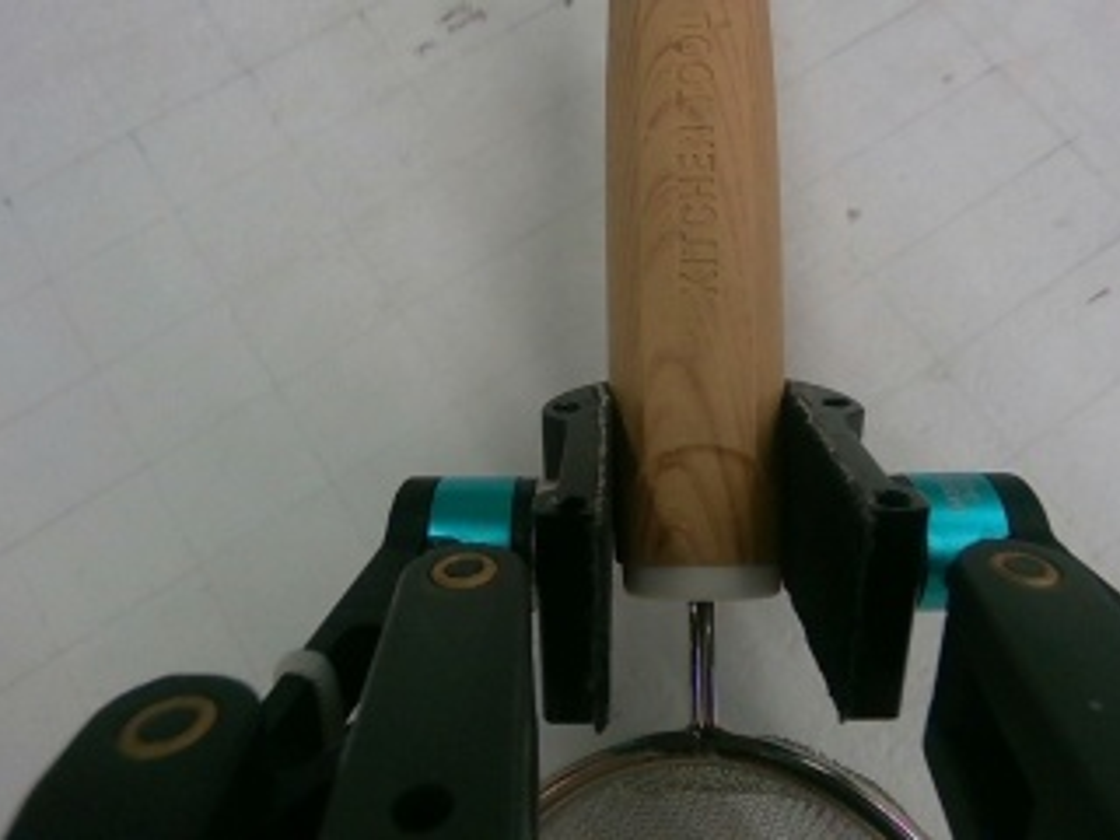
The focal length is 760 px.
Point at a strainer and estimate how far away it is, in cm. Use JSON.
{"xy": [694, 782], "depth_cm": 9.3}
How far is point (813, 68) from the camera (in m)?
0.148
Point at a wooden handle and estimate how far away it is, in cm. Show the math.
Position in the image: (691, 85)
Opposite edges: (611, 301), (779, 298)
Size in pixels = √((779 - 611)² + (301 - 298)²) = 168 px
Real size ≈ 2.0 cm
Depth = focal length × real size / size in pixels = 760 × 2.0 / 168 = 9.0 cm
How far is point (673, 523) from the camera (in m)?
0.082
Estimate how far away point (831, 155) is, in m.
0.143
